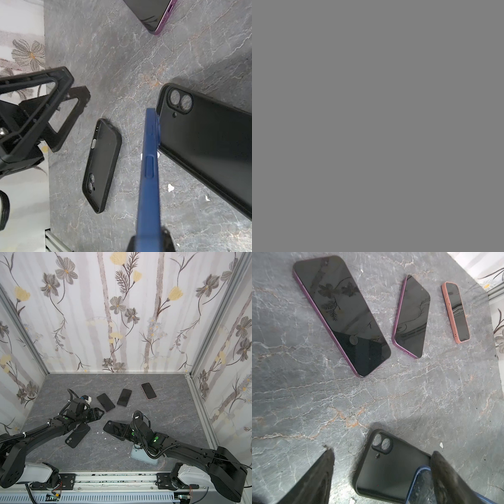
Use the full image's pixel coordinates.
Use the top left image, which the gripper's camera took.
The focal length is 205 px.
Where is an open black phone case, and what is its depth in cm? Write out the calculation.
Location: (235, 151)
Edge pixels: (207, 187), (241, 110)
Span in pixels = √((241 - 207)² + (187 - 110)²) = 84 px
Real span ≈ 7.4 cm
Depth = focal length · real span / span in pixels = 205 · 7.4 / 84 = 18.1 cm
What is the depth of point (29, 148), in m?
0.168
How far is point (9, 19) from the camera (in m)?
0.629
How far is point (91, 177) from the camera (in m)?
0.396
